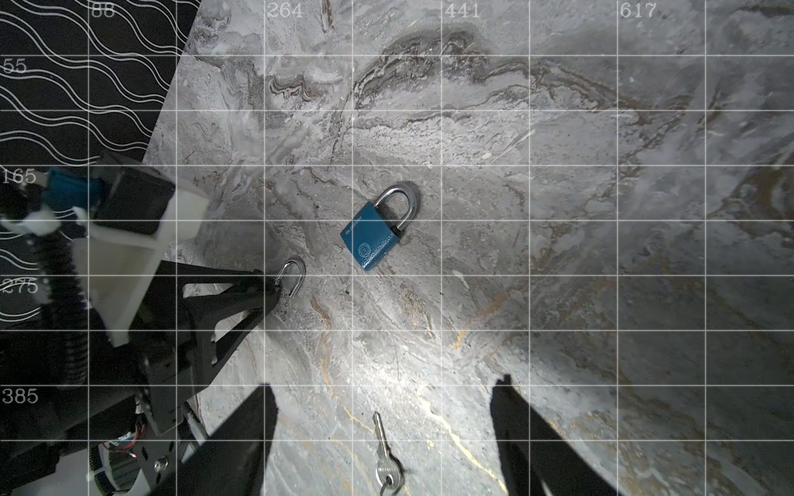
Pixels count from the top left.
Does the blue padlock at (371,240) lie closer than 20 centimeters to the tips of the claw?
Yes.

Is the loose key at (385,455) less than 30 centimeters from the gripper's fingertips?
Yes.

